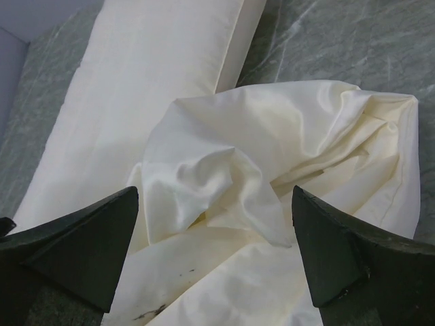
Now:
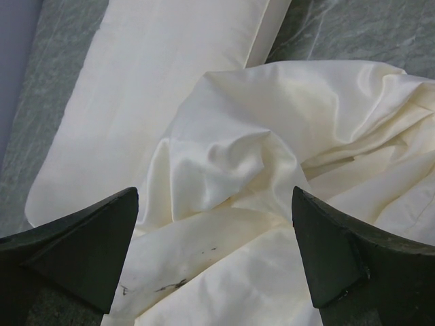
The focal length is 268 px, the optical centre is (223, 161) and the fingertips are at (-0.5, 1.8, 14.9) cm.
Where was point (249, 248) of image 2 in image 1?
[226, 266]
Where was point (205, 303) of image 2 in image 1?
out of view
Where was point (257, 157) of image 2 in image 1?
[225, 174]
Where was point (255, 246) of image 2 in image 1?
[232, 264]
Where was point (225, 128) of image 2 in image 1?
[193, 148]
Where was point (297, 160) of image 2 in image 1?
[263, 174]
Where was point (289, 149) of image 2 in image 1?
[254, 164]
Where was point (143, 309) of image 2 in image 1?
out of view
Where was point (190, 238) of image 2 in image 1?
[167, 260]
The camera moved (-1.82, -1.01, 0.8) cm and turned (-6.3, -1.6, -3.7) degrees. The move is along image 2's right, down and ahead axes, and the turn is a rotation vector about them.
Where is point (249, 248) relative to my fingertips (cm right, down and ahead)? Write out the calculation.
Same point in image 1: (226, 266)
Lens distortion: small
With the camera's turn undone = (226, 266) rotated by (6.3, 1.6, 3.7) degrees = (228, 234)
Shift in x = 228 - 249 = -21 px
Pixels from centre = 228 - 223 = 5 px
Depth = (focal length × move right - pixels from centre × move ahead) / shift = (268 × (-1.82) - 5 × 0.8) / (-21) = (-487.76 - 4) / (-21) = -491.76 / (-21) = 23.4 cm
Right of the camera = (x - centre x) × depth / focal length = (249 - 223) × 23.4 / 268 = 2.3 cm
Down from the camera = (y - centre y) × depth / focal length = (248 - 161) × 23.4 / 268 = 7.6 cm
From the fingertips = (right, down, depth) - fingertips = (2.3, 7.6, 23.4) - (-0.5, 1.8, 14.9) = (2.8, 5.8, 8.5) cm
Between the fingers? no
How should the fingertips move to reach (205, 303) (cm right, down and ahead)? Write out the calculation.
Same point in image 1: out of view, so can't triangulate
Depth ≈ 22.6 cm
Right of the camera = (x - centre x) × depth / focal length = (205 - 223) × 22.6 / 268 = -1.5 cm
Down from the camera = (y - centre y) × depth / focal length = (303 - 161) × 22.6 / 268 = 12.0 cm
From the fingertips = (right, down, depth) - fingertips = (-1.5, 12.0, 22.6) - (-0.5, 1.8, 14.9) = (-1.0, 10.2, 7.7) cm
Between the fingers? no
